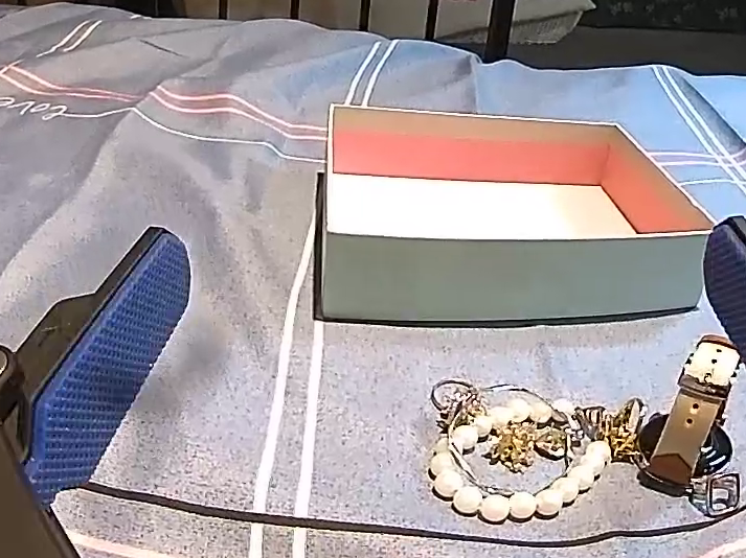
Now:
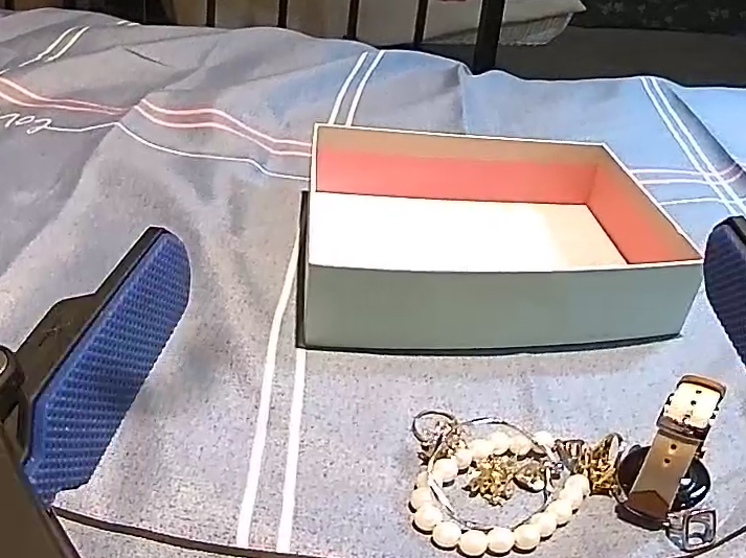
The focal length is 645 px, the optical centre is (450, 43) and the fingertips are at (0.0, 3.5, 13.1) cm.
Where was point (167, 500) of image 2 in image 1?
[183, 466]
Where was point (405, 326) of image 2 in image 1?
[422, 299]
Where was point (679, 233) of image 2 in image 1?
[694, 206]
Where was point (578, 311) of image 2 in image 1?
[594, 284]
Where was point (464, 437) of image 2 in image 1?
[484, 404]
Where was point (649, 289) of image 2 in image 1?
[665, 262]
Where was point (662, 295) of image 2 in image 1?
[678, 267]
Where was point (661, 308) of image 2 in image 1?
[677, 281]
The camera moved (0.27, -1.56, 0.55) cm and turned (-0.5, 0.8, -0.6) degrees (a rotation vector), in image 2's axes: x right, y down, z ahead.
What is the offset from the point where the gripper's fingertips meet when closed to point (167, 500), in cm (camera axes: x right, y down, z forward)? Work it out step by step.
In image 1: (183, 466)
Lens distortion: too large to triangulate
Estimated depth ≈ 16.3 cm
Right of the camera ≈ -9.6 cm
Down from the camera ≈ 15.6 cm
Offset = (right, down, depth) − fingertips = (-9.6, 15.6, 16.3) − (0.0, 3.5, 13.1) = (-9.6, 12.1, 3.2) cm
Between the fingers? no
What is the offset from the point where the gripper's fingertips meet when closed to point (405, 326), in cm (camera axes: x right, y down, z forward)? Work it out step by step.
In image 1: (422, 299)
Lens distortion: too large to triangulate
Estimated depth ≈ 26.9 cm
Right of the camera ≈ -2.0 cm
Down from the camera ≈ 12.7 cm
Offset = (right, down, depth) − fingertips = (-2.0, 12.7, 26.9) − (0.0, 3.5, 13.1) = (-2.0, 9.2, 13.8) cm
Between the fingers? no
